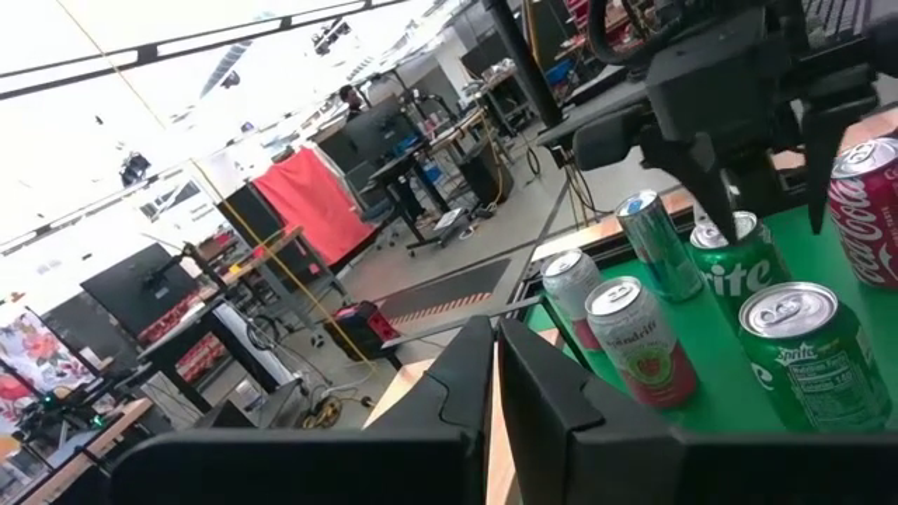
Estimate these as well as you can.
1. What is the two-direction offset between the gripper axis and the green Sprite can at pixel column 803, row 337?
right: 7.9 inches, down: 3.3 inches
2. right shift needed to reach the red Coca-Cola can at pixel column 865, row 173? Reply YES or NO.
YES
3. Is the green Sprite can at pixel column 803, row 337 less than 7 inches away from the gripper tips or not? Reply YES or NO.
NO
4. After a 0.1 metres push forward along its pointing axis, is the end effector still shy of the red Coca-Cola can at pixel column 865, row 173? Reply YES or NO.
YES
